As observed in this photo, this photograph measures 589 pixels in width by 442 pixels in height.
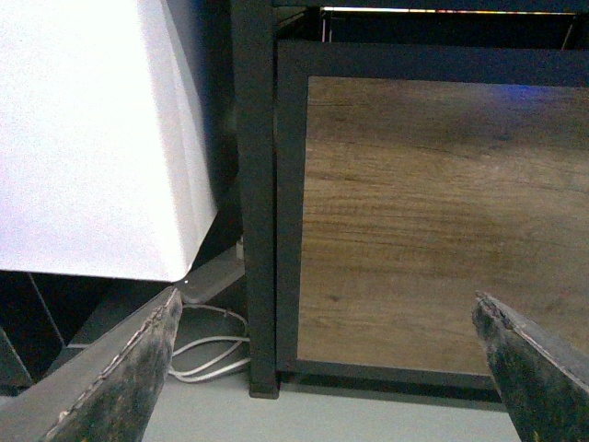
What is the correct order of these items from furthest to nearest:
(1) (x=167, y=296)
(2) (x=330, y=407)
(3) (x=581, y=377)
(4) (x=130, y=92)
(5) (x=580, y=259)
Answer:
(2) (x=330, y=407)
(5) (x=580, y=259)
(4) (x=130, y=92)
(1) (x=167, y=296)
(3) (x=581, y=377)

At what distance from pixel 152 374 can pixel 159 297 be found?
0.060 ft

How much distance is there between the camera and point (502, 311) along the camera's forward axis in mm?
89

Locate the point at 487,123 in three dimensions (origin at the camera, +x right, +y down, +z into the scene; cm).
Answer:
(18.4, -9.6, 34.7)

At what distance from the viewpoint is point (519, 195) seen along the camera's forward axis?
0.381m

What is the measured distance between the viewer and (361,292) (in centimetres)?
47.6

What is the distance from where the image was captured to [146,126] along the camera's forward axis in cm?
28.7

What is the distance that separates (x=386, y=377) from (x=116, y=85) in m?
0.534

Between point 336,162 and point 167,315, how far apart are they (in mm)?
310

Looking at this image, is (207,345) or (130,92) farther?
(207,345)

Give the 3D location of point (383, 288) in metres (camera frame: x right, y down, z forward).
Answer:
(0.114, 0.082, 0.469)

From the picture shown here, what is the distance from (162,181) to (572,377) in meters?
0.306

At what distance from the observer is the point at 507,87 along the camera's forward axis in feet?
1.079

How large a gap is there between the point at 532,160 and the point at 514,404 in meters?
0.350

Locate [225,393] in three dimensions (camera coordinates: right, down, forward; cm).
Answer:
(-12.3, 30.5, 66.0)

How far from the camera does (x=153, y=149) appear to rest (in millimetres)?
299

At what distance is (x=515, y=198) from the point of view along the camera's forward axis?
1.259 ft

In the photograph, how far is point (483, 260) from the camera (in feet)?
1.404

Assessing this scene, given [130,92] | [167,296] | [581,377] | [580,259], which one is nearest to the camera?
[581,377]

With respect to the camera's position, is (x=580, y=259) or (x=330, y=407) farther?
(x=330, y=407)

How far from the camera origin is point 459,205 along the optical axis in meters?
0.394

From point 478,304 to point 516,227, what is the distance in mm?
361
